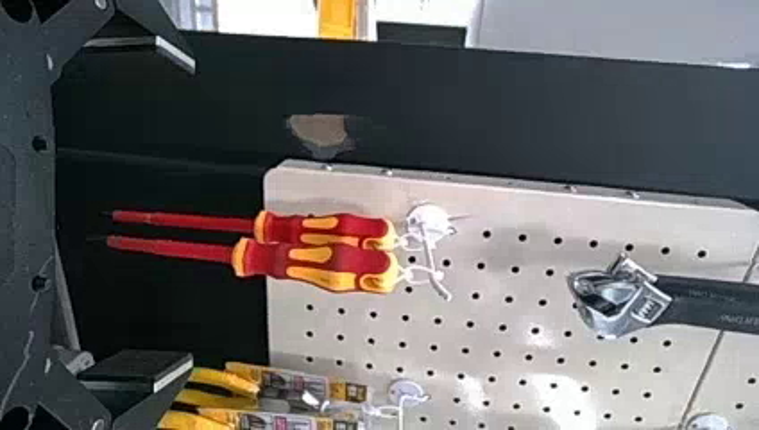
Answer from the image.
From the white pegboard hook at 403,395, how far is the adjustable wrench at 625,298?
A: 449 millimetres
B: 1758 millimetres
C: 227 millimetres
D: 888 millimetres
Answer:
C: 227 millimetres
